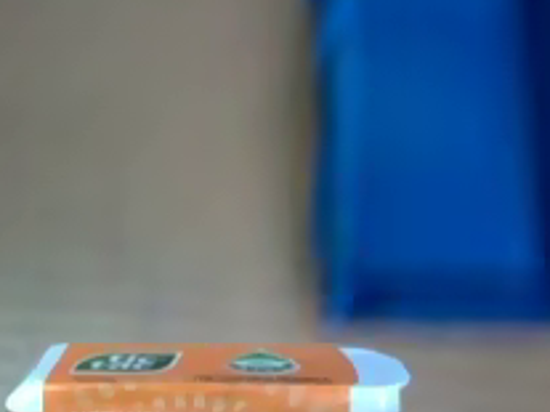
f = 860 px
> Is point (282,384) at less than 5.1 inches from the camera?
Yes.
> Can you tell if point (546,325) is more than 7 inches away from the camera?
Yes.
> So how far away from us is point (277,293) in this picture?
It's 12.8 inches away.
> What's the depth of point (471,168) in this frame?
13.4 inches from the camera.
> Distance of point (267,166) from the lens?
Depth: 13.3 inches.
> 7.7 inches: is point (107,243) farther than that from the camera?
Yes.
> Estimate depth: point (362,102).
13.5 inches or so.
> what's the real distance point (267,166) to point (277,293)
About 2.0 inches.
